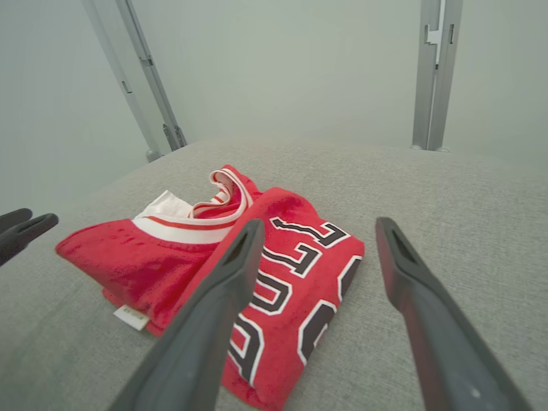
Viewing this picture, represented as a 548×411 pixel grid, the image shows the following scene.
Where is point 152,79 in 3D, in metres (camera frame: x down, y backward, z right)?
(-0.489, -1.143, -0.470)

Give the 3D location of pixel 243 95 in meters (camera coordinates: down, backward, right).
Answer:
(-0.363, -0.942, -0.098)

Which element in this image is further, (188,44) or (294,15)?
(188,44)

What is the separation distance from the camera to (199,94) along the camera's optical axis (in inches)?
41.93

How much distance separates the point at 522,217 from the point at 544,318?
10.9cm

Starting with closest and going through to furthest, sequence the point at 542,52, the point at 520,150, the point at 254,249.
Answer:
the point at 254,249 → the point at 542,52 → the point at 520,150

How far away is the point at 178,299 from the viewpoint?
19.9cm

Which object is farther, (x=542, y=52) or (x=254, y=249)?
(x=542, y=52)

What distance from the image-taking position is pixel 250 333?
0.162 metres

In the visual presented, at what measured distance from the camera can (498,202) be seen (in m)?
0.252

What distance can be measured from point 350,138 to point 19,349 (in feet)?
2.488

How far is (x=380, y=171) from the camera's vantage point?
347 mm

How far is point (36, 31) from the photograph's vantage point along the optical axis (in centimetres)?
68.9

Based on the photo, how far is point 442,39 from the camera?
1.741ft

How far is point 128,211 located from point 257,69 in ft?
2.074

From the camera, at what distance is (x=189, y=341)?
6.6 centimetres

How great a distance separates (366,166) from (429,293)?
0.316 metres

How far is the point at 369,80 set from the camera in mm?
667

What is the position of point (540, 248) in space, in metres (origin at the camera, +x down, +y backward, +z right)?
(0.035, -0.197, 0.212)

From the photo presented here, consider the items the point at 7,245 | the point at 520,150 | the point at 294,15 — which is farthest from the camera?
the point at 294,15

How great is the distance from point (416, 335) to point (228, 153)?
468 mm

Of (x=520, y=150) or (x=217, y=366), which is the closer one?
(x=217, y=366)

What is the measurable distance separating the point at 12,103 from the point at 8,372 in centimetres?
68.5
